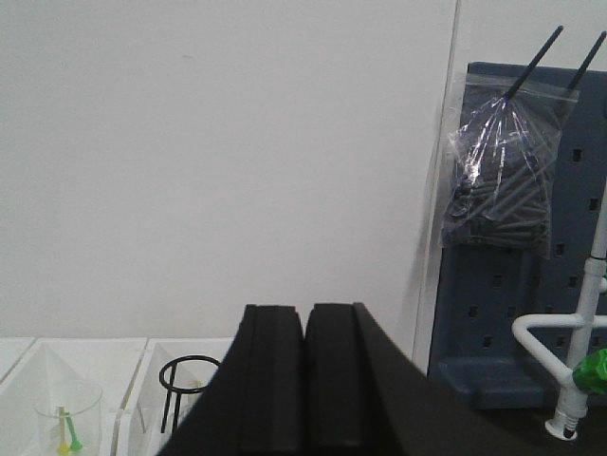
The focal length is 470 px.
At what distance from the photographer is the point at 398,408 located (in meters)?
0.073

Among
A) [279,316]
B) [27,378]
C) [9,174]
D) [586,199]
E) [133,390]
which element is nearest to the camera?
[279,316]

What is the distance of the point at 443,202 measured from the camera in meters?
0.781

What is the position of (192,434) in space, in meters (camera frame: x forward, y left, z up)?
(0.069, 0.016, -0.032)

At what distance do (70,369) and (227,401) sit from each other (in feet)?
2.429

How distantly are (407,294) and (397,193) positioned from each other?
0.604ft

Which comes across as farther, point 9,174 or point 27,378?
point 9,174

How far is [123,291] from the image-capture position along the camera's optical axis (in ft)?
2.511

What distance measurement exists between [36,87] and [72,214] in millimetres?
189

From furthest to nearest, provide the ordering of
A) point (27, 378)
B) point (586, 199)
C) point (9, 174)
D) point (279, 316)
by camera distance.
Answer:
1. point (586, 199)
2. point (9, 174)
3. point (27, 378)
4. point (279, 316)

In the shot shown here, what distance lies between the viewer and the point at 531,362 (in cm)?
84.6

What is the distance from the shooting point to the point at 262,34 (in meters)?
0.698

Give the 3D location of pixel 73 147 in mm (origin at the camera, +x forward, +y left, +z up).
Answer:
(704, 344, 97)

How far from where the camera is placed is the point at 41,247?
733 mm

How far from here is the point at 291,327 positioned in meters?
0.101

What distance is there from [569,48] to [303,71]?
424 mm

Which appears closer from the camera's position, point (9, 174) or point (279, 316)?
point (279, 316)

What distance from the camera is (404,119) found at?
2.475 feet

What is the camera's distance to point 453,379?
779 millimetres

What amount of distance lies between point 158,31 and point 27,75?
0.642ft

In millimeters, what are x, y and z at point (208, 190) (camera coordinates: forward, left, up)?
(743, 153, 36)

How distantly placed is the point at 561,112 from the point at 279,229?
47.4 centimetres
